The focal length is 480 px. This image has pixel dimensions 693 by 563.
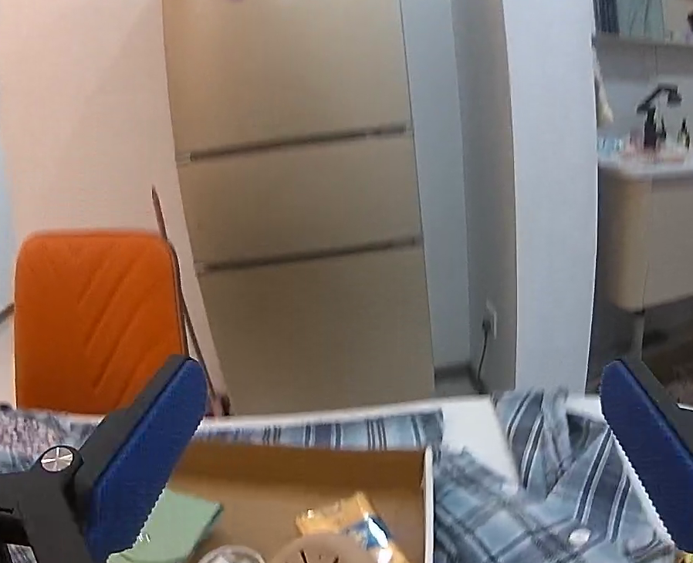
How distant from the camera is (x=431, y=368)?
1.13 meters

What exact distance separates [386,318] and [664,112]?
4.254 ft

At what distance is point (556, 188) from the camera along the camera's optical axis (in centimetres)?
106.8

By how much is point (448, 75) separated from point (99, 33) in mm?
1196

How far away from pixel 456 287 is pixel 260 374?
31.53 inches

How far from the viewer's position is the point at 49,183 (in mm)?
1442

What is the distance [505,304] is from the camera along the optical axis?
1.27 metres

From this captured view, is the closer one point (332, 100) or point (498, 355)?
point (332, 100)

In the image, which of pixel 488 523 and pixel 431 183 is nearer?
pixel 488 523

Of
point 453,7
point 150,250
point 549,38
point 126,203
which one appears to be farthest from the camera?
point 126,203

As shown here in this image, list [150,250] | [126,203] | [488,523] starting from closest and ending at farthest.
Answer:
[488,523] < [150,250] < [126,203]

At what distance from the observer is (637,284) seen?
46.44 inches

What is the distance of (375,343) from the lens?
1.10m

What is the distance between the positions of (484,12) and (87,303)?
1118 millimetres

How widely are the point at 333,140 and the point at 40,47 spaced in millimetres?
1243

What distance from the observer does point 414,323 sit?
108.6 cm

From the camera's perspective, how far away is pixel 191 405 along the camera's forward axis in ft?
0.35

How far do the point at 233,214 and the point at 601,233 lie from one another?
1018 millimetres

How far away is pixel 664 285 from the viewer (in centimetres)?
118.3

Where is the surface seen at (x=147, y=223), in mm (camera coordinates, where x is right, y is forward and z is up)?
(-679, 1499, 178)

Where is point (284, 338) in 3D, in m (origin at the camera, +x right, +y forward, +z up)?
(-0.144, 1.090, -0.132)

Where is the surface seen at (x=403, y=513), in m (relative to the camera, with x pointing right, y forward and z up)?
(0.036, 0.311, -0.168)

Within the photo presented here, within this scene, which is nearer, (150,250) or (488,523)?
(488,523)
